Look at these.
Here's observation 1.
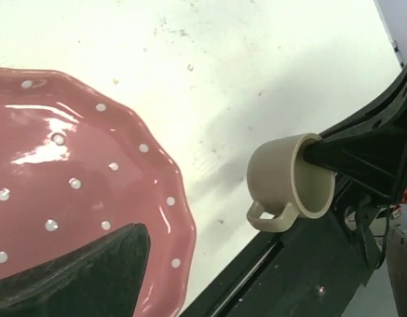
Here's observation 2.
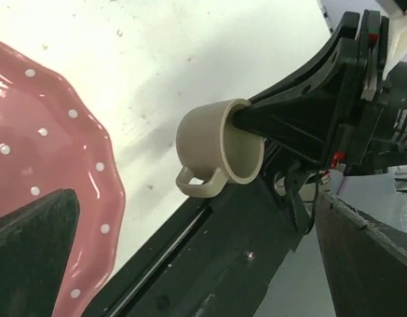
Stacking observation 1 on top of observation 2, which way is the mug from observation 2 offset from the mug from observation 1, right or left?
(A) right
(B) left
(B) left
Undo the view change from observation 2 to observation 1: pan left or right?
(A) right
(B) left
(A) right
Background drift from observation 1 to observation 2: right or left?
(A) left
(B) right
(A) left
